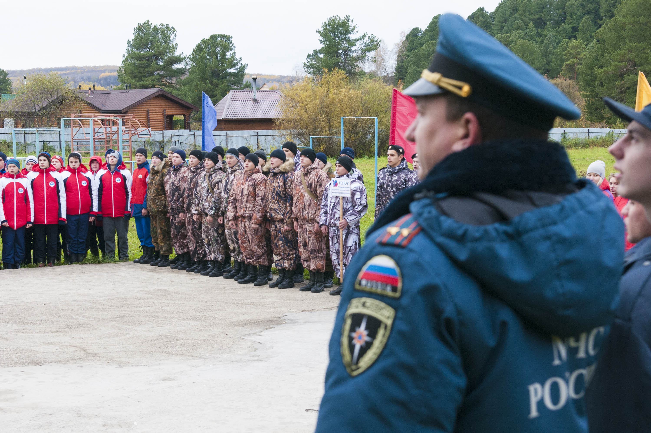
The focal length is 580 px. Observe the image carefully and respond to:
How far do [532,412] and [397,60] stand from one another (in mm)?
76033

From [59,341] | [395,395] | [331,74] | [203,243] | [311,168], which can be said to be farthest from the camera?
[331,74]

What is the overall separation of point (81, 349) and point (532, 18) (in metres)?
65.5

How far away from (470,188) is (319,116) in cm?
3437

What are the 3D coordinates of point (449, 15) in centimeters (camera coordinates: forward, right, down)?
(126, 27, -43)

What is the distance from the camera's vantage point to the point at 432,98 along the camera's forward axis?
1.24 meters

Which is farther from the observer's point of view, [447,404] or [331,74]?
[331,74]

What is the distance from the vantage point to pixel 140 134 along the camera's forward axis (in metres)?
37.6

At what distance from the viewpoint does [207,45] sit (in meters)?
58.2

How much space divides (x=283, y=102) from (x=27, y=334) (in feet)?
104

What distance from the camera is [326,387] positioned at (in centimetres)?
112

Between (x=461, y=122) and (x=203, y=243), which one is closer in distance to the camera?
(x=461, y=122)

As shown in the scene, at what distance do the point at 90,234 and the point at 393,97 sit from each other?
7.24m

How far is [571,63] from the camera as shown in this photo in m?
50.8

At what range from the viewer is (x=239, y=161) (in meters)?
11.6

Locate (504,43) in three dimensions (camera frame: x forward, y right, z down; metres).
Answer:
(52.53, 16.07, -15.57)

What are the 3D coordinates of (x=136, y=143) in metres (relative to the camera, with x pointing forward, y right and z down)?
(38.16, -12.33, -4.75)

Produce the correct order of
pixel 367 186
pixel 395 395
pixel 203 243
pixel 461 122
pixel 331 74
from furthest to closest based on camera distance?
pixel 331 74
pixel 367 186
pixel 203 243
pixel 461 122
pixel 395 395

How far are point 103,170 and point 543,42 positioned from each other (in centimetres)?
5458

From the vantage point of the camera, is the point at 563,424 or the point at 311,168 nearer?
the point at 563,424

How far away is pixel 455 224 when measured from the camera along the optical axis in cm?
105

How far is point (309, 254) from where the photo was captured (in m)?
9.45

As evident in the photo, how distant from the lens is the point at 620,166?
1.79 meters
